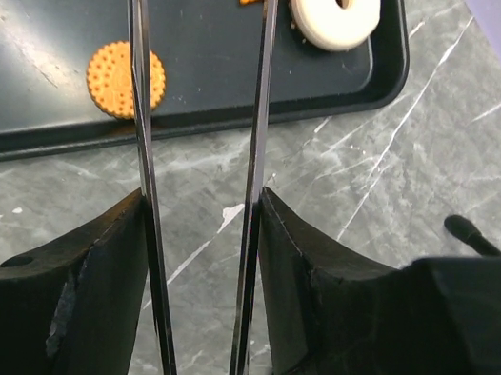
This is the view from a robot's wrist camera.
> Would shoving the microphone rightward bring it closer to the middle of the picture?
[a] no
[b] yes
[a] no
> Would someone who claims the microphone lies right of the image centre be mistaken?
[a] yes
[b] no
[b] no
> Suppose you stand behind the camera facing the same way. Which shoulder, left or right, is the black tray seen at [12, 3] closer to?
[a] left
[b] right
[a] left
